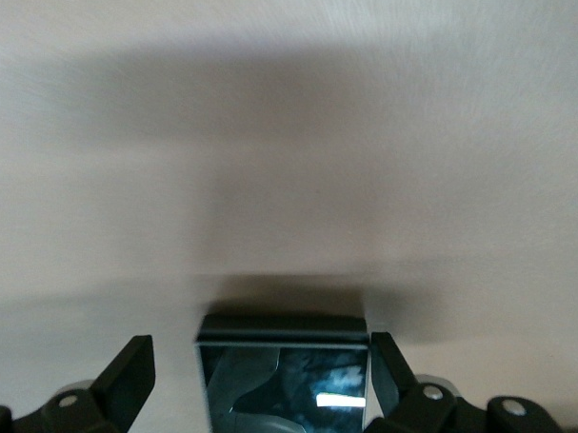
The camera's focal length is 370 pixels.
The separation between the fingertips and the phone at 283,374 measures 17mm.
